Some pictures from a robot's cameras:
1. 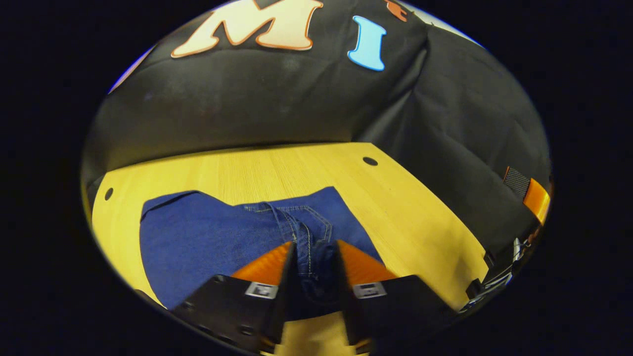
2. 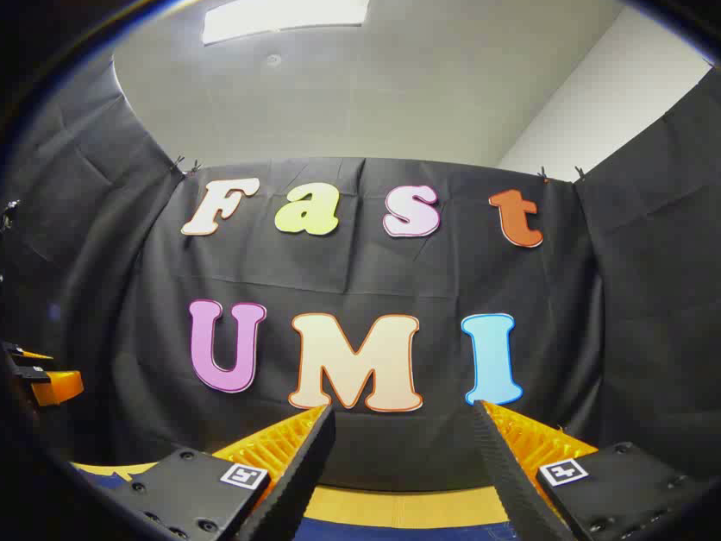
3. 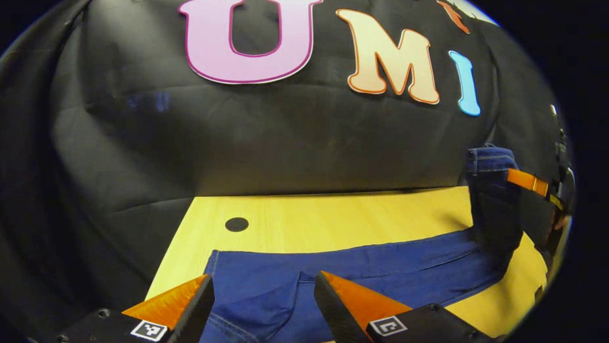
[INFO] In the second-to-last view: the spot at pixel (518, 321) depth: 70 cm.
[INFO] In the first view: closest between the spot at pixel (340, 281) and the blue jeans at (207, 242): The spot at pixel (340, 281).
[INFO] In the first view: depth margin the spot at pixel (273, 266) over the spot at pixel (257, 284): 3 cm.
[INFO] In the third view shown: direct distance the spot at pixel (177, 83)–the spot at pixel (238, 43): 10 cm.
